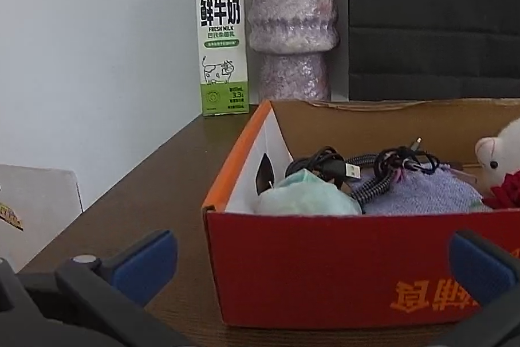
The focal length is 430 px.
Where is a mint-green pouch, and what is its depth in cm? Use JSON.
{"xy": [306, 199], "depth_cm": 22.6}
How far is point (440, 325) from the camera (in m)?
0.20
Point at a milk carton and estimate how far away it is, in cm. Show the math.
Location: (221, 39)
Edge pixels: (197, 39), (246, 37)
Size in pixels = √((246 - 197)² + (39 - 37)²) = 49 px
Physical size ≈ 7.2 cm
Depth = focal length × physical size / size in pixels = 430 × 7.2 / 49 = 63.2 cm
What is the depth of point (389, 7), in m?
0.57
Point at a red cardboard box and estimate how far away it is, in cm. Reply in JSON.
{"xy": [294, 236], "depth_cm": 18.4}
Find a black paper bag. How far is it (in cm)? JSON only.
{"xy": [436, 2], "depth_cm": 55.8}
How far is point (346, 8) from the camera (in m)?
0.62
